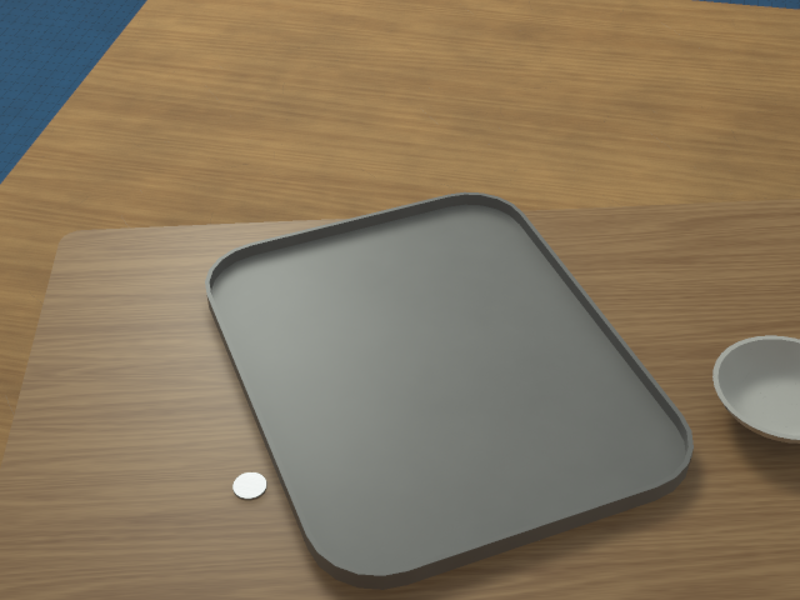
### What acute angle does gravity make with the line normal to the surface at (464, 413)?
Approx. 0 deg.

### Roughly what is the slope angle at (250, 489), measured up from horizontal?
Approx. 0 deg.

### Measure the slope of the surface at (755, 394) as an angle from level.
Approx. 0 deg.

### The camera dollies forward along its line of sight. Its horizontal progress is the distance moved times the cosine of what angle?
Approx. 41 deg.

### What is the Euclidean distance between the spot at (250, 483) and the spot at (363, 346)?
Approx. 12.0 cm.

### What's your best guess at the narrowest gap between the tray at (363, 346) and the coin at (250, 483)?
Approx. 0.7 cm.

